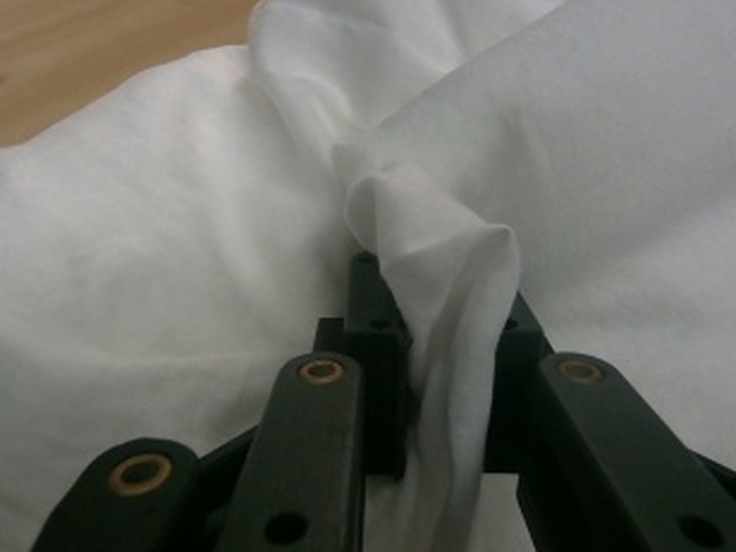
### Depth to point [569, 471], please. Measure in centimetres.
approximately 6.1 centimetres

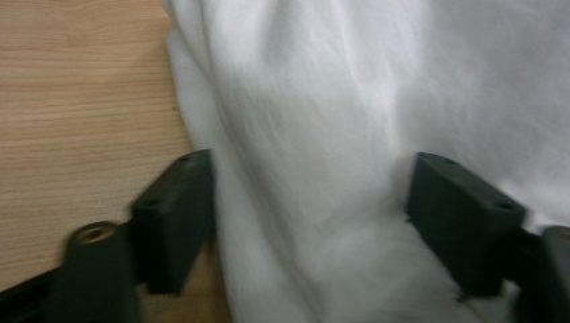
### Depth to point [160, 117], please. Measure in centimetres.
approximately 12.0 centimetres

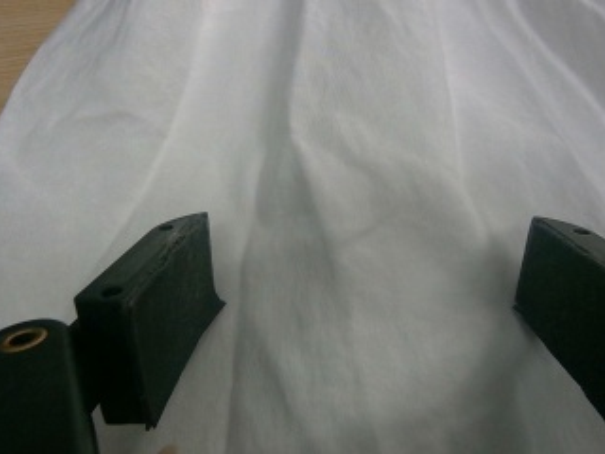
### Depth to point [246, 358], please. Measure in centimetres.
approximately 8.6 centimetres

